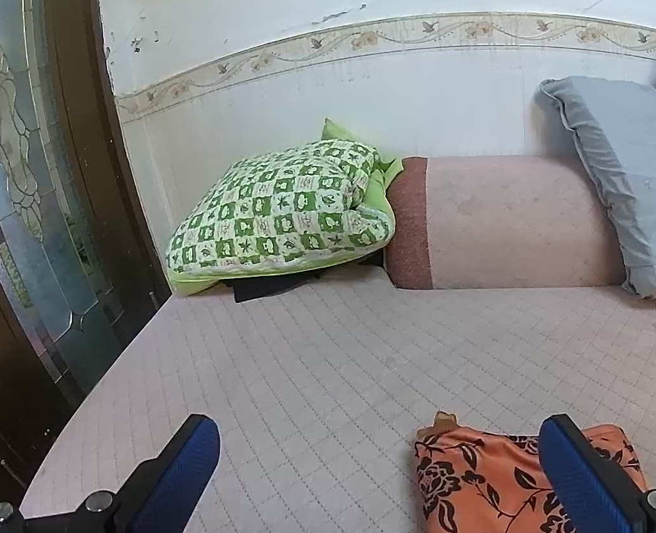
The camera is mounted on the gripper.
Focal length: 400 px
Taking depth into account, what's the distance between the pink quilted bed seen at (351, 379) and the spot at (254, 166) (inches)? 21.6
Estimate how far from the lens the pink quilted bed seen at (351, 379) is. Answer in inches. 22.8
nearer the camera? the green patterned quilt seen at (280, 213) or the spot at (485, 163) green patterned quilt seen at (280, 213)
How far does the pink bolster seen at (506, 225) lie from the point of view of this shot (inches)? 29.0
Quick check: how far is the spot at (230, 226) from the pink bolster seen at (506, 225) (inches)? 21.9
